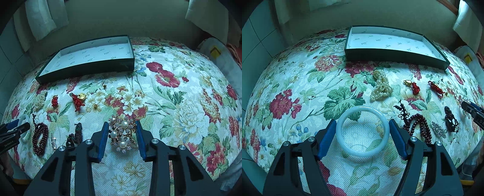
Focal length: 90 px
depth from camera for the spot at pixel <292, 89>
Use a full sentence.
Along the camera's viewing axis, the spot at pixel <292, 89> is 6.7 inches out.
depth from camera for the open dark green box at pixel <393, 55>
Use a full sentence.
Along the camera's viewing axis, the open dark green box at pixel <393, 55> is 7.7 inches out.
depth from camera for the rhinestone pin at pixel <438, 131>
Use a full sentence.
Along the camera's viewing axis, the rhinestone pin at pixel <438, 131> is 4.6 inches out.
